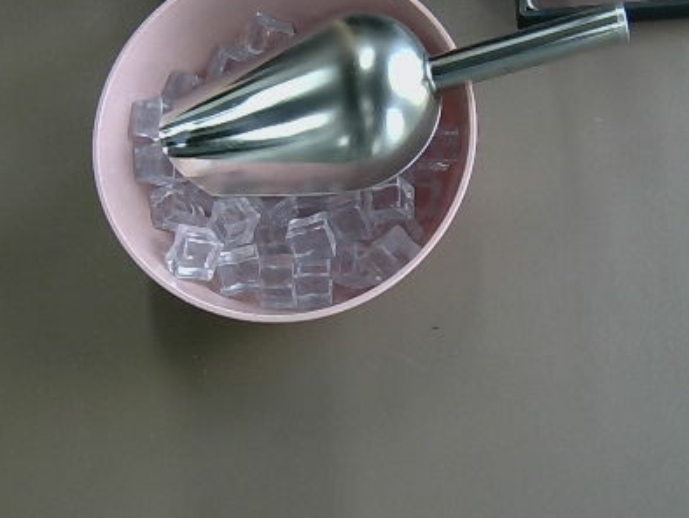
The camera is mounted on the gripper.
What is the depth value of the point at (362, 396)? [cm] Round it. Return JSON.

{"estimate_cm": 47}

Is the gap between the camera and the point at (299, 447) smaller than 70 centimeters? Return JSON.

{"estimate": true}

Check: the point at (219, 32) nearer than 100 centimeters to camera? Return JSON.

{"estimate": true}

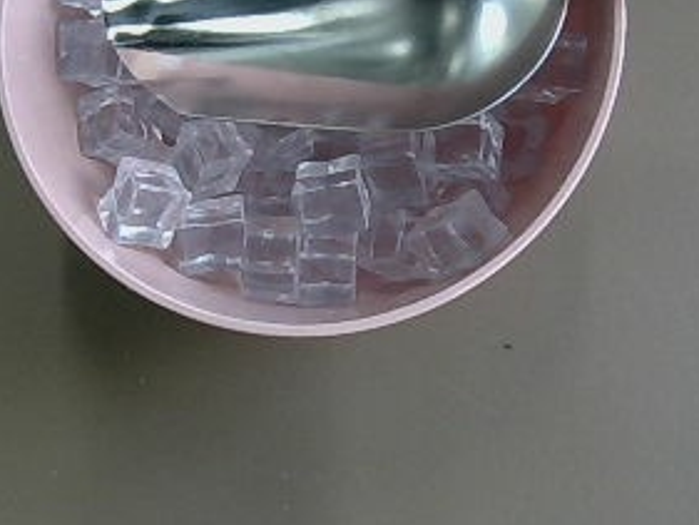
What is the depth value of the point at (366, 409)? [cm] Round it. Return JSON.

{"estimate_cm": 44}

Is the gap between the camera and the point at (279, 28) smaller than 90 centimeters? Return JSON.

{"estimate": true}

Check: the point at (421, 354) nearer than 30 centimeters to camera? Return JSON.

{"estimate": false}

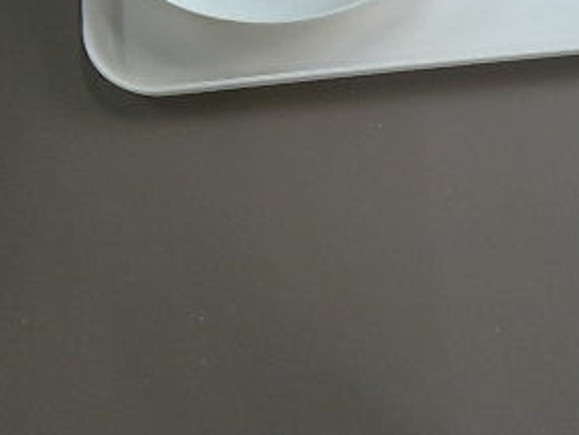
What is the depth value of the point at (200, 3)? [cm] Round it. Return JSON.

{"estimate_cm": 43}

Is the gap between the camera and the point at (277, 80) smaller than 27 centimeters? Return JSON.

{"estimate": false}

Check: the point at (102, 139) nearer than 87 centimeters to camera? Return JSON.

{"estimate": true}

